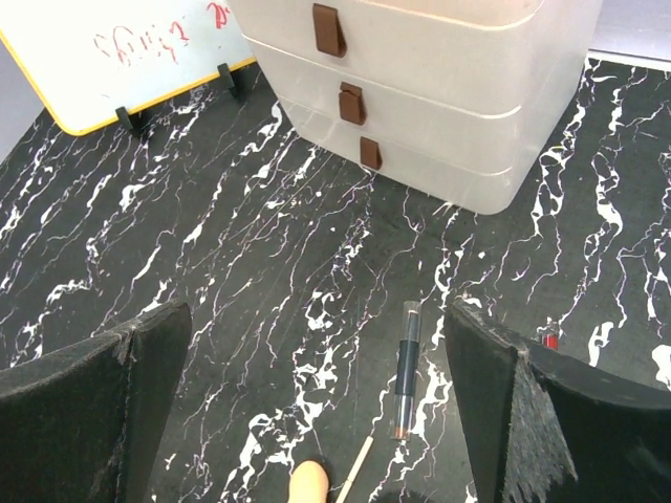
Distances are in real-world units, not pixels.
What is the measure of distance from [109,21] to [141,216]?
9.59 inches

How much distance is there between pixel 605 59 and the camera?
0.481 metres

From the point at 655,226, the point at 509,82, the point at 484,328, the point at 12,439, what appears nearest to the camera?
the point at 12,439

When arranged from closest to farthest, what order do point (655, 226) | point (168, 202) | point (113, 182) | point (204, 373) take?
1. point (655, 226)
2. point (204, 373)
3. point (168, 202)
4. point (113, 182)

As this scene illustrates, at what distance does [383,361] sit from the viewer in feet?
1.388

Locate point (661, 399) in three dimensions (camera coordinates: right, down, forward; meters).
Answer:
(0.051, 0.023, 0.070)

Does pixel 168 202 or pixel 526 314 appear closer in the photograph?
pixel 526 314

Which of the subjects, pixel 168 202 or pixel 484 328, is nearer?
pixel 484 328

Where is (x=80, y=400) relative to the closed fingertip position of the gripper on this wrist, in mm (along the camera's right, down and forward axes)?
(-41, 9, -64)

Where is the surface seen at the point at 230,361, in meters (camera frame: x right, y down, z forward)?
(-0.108, 0.112, 0.463)

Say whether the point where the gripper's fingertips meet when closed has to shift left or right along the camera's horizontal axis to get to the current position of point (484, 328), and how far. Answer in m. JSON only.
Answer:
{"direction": "right", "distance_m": 0.044}

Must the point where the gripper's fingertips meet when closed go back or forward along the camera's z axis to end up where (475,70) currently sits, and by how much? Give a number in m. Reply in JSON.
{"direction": "forward", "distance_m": 0.149}

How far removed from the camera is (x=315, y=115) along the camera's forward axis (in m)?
0.474

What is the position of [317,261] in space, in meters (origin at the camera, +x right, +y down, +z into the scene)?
(-0.020, 0.011, 0.481)

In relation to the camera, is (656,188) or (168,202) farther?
(168,202)

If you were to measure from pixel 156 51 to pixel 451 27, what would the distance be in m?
0.441

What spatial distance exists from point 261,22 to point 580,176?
329 mm

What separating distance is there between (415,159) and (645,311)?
238mm

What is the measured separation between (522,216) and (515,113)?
143 millimetres

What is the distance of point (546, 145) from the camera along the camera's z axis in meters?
0.462

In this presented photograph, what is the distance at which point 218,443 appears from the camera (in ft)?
1.423

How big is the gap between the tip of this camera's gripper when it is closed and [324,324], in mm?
307

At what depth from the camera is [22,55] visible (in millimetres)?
573

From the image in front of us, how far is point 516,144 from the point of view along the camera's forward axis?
14.22 inches

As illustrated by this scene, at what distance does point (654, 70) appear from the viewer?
461 mm

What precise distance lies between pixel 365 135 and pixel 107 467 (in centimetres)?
39.4

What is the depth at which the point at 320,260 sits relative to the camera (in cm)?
48.0
